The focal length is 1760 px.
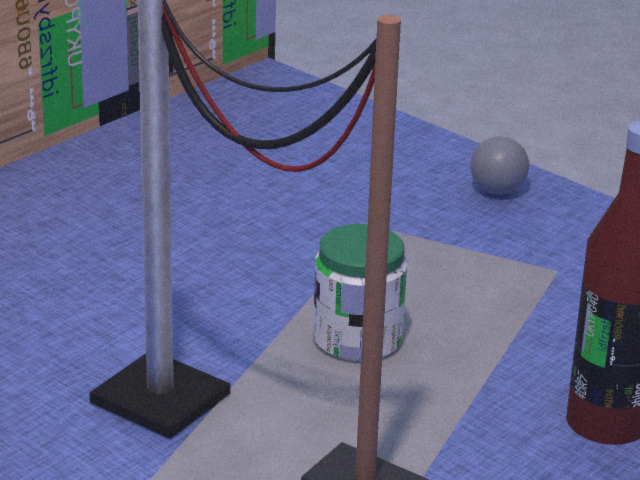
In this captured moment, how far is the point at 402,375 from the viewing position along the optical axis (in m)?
1.691

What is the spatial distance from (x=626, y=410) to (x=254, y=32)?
0.897 metres

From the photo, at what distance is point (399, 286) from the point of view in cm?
168.3

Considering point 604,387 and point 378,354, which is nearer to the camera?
point 378,354

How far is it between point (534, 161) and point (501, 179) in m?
2.042

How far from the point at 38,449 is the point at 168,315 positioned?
166mm

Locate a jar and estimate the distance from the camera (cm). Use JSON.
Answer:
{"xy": [347, 292], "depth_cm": 166.6}

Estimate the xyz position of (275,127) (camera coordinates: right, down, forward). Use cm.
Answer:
(-5.4, -13.7, 215.0)

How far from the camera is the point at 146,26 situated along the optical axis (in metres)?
1.446

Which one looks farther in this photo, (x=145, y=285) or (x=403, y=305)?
(x=403, y=305)

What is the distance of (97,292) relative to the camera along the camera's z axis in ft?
5.926

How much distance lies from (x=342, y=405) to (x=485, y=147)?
459 millimetres

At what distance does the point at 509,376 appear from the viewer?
169.5 centimetres

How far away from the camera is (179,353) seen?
5.620 ft

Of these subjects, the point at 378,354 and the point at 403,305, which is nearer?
the point at 378,354

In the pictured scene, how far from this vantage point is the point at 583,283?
5.114 feet

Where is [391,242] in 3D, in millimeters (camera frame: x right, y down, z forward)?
(69, 2, 1692)

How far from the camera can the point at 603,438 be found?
5.254 ft
